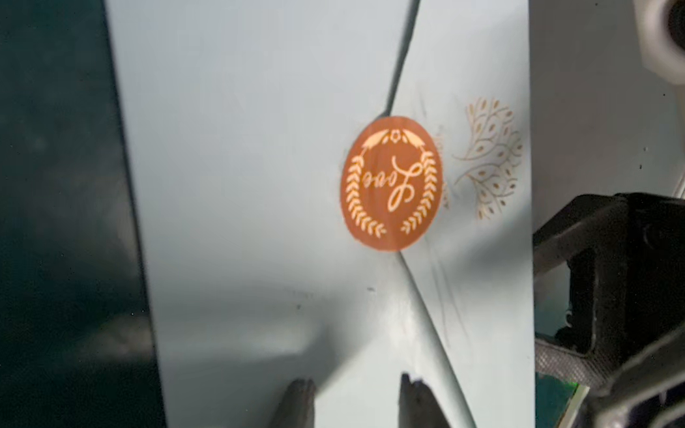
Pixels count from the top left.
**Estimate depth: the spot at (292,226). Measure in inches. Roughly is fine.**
The camera is 3in from the spot at (292,226).

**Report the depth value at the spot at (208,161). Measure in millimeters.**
70mm, roughly.

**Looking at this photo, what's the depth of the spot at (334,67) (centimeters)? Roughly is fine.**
That's 8cm.

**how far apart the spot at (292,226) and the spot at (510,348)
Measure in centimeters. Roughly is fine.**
The distance is about 10cm.

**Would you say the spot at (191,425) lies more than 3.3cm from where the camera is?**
Yes

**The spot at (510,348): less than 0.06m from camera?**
No

